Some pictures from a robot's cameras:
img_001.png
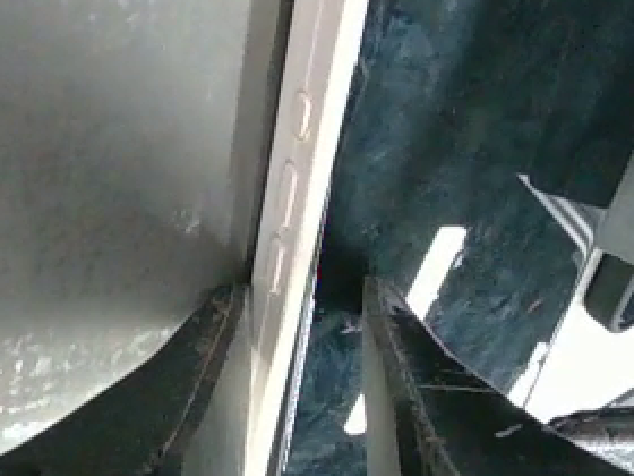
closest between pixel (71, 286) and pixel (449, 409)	pixel (449, 409)
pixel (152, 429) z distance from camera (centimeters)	9
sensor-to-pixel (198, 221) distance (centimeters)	13
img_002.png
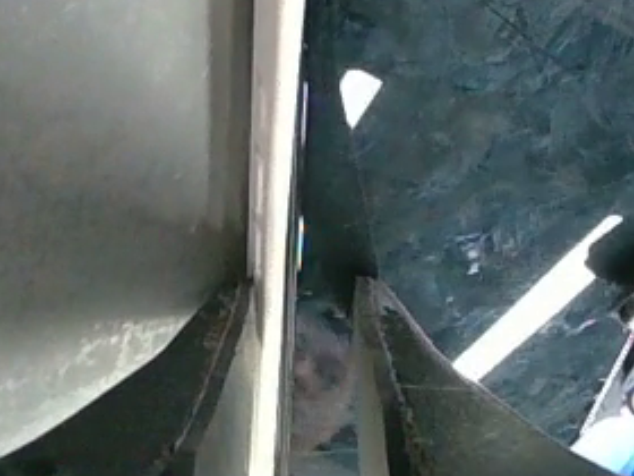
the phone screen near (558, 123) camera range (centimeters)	14
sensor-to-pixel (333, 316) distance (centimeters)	15
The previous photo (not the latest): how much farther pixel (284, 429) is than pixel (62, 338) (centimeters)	3
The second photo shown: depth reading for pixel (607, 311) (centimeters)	18
